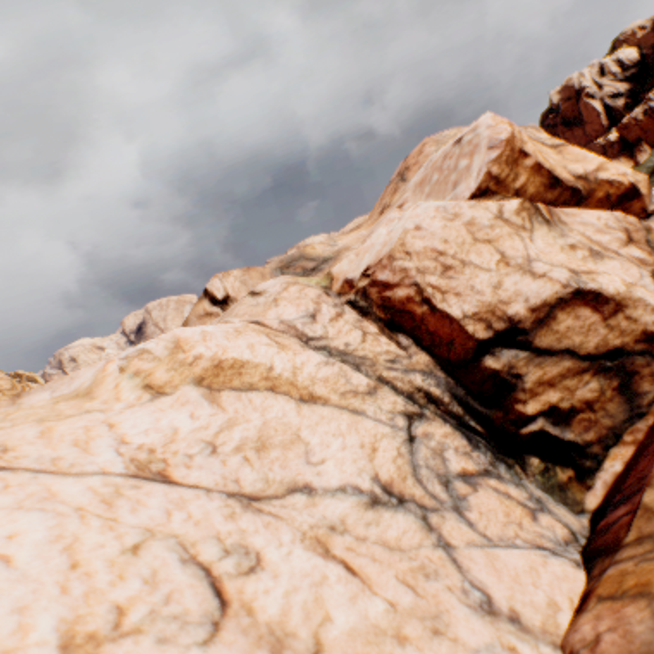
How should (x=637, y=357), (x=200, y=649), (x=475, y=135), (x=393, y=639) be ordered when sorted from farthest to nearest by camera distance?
(x=475, y=135) > (x=637, y=357) > (x=393, y=639) > (x=200, y=649)

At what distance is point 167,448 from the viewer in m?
9.89

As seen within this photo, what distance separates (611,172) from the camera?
19.2 m

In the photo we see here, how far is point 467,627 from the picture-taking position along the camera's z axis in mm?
7950

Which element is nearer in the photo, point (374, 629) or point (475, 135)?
point (374, 629)

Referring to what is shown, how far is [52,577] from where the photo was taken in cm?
614

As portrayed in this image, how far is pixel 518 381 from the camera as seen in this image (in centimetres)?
1398

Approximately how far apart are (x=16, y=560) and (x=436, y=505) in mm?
7650

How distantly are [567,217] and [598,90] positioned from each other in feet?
248

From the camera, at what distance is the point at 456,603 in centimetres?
842

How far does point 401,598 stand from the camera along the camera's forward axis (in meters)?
8.17

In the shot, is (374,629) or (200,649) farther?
(374,629)

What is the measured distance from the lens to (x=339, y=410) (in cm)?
1248

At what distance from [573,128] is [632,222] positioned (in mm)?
73972

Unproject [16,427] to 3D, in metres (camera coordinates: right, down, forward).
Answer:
(-5.54, 1.80, 9.60)

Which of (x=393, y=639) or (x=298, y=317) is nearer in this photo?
(x=393, y=639)

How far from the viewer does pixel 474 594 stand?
8.69 m

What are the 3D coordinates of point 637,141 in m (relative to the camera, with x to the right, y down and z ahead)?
(37.59, -22.38, 68.55)

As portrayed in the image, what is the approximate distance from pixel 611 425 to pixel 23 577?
42.6 ft

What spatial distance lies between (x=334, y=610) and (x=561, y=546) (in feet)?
19.4

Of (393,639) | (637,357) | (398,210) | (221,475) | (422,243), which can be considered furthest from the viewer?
(398,210)

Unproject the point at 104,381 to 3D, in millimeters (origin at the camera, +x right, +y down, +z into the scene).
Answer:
(-4623, 1130, 11227)

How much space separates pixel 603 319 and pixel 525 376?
88.3 inches
